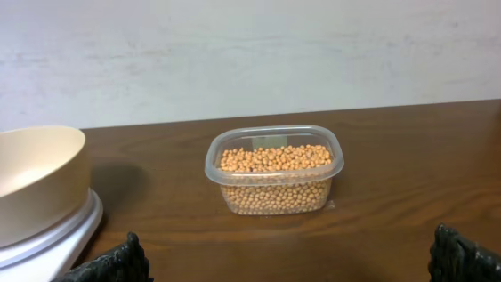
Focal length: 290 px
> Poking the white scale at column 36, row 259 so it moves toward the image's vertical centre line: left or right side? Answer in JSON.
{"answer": "left"}
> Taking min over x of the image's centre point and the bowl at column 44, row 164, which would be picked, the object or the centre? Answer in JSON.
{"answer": "the object"}
